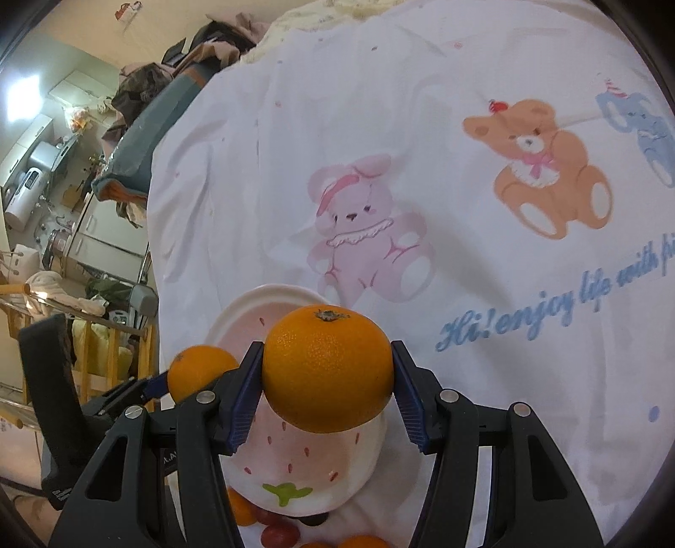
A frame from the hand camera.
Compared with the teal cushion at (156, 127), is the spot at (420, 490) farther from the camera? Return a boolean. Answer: false
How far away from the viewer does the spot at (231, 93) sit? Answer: around 0.428 m
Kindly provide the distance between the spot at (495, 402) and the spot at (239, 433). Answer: around 0.133 m
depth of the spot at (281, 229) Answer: around 0.252 m
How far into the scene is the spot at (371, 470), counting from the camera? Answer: around 0.130 m
